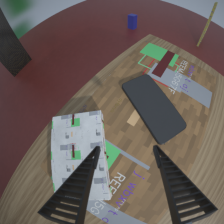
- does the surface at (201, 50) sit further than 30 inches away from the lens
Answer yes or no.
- Yes.
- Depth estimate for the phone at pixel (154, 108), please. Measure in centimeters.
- 22.8 centimeters.
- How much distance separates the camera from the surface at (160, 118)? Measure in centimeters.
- 21.8 centimeters.
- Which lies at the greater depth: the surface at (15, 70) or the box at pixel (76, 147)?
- The surface at (15, 70).
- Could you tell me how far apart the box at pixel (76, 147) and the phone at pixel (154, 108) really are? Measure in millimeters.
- 168 millimeters.
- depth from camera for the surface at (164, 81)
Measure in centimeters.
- 26.1 centimeters.
